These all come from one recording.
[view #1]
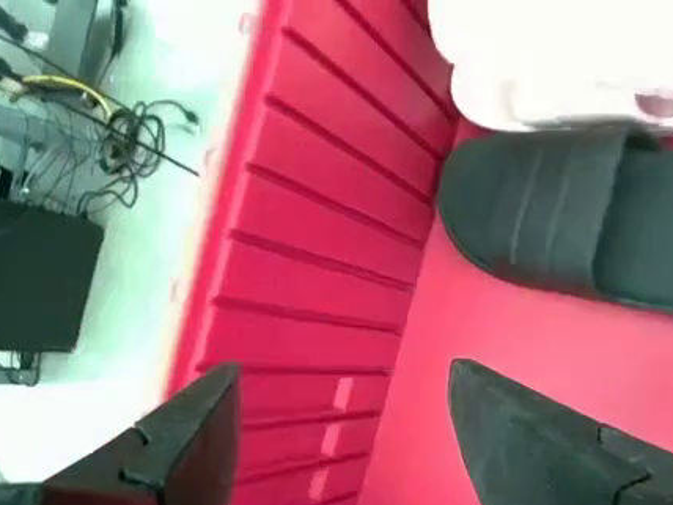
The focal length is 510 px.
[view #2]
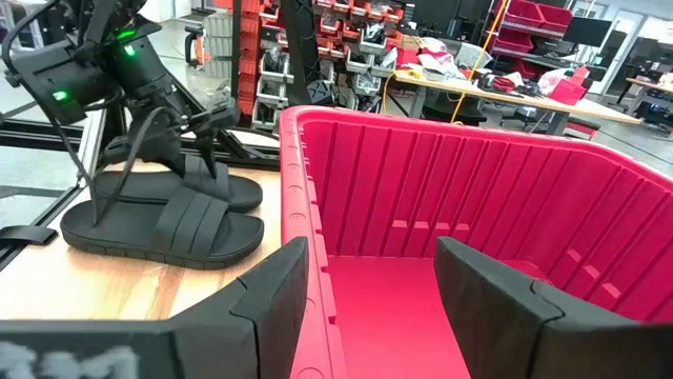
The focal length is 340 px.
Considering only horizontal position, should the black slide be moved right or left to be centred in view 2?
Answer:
right
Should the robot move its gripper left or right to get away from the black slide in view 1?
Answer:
left
